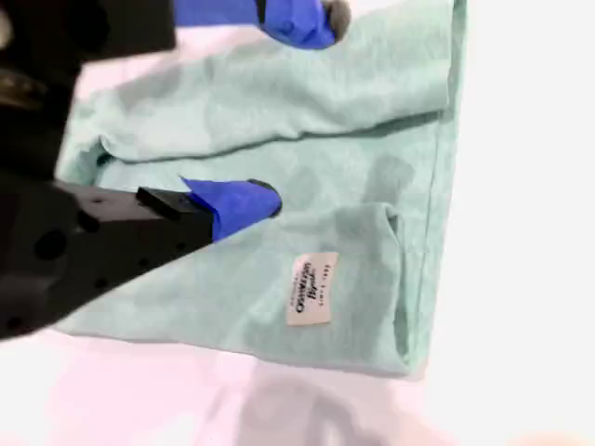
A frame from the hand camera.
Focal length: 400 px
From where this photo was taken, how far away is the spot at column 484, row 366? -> 13.0 cm.
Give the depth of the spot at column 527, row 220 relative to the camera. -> 13.1 cm.
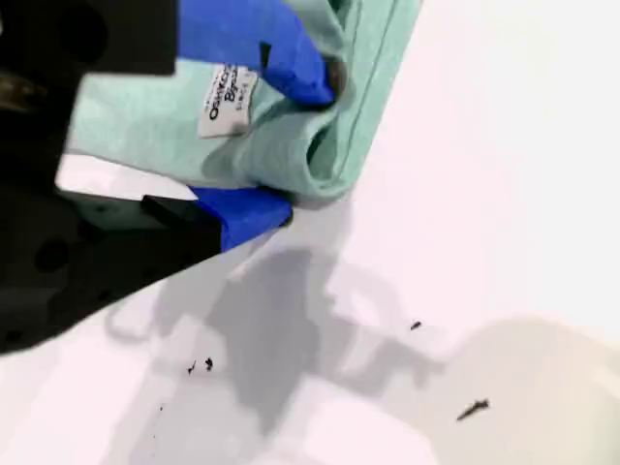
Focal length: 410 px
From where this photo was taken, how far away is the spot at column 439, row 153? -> 10.2 cm.
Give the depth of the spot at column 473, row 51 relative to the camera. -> 10.0 cm.
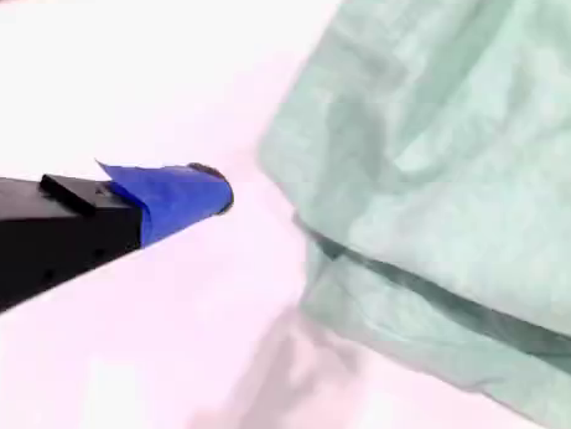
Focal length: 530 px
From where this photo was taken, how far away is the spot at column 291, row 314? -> 18.1 cm.
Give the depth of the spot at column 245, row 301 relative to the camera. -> 19.4 cm.
